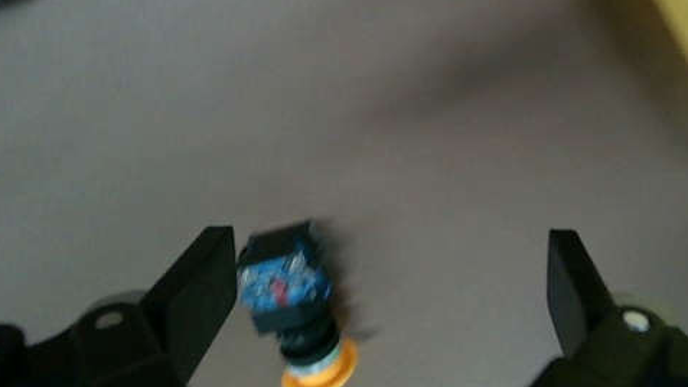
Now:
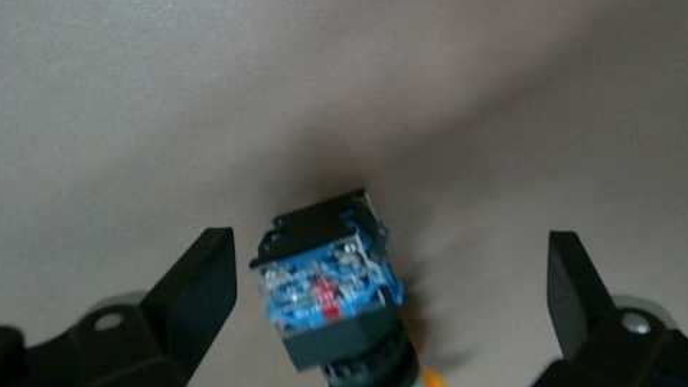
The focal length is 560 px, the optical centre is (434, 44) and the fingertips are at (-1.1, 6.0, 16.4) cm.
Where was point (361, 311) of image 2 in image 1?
[300, 302]
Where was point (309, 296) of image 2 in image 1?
[268, 290]
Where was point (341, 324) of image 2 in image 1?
[287, 309]
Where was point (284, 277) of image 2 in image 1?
[254, 276]
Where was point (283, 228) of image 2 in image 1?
[254, 245]
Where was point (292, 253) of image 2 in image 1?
[260, 261]
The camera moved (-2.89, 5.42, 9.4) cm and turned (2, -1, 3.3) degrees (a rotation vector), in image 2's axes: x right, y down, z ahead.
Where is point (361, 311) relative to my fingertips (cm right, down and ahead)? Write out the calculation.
Match in image 1: (300, 302)
Lens distortion: small
Without the rotation = (300, 302) rotated by (-2, 1, -3.3) degrees = (324, 332)
Shift in x = 324 − 361 = -37 px
Pixels from centre = 324 − 434 = -110 px
Depth = (focal length × move right − pixels from centre × move ahead) / shift = (560 × (-2.89) − (-110) × 9.4) / (-37) = (-1618.4 − (-1034)) / (-37) = -584.4 / (-37) = 15.8 cm
Right of the camera = (x − centre x) × depth / focal length = (361 − 434) × 15.8 / 560 = -2.1 cm
Down from the camera = (y − centre y) × depth / focal length = (311 − 44) × 15.8 / 560 = 7.5 cm
Offset = (right, down, depth) − fingertips = (-2.1, 7.5, 15.8) − (-1.1, 6.0, 16.4) = (-1.0, 1.5, -0.6) cm
If I closed now, would that point be between the fingertips? maybe
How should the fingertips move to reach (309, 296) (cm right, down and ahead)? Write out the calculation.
Match in image 1: (268, 290)
Lens distortion: small, but the shift is too small to rely on once the turn is undone
Estimated depth ≈ 15.5 cm
Right of the camera = (x − centre x) × depth / focal length = (309 − 434) × 15.5 / 560 = -3.5 cm
Down from the camera = (y − centre y) × depth / focal length = (296 − 44) × 15.5 / 560 = 7.0 cm
Offset = (right, down, depth) − fingertips = (-3.5, 7.0, 15.5) − (-1.1, 6.0, 16.4) = (-2.4, 1.0, -0.9) cm
If I closed now, would that point be between the fingertips? maybe
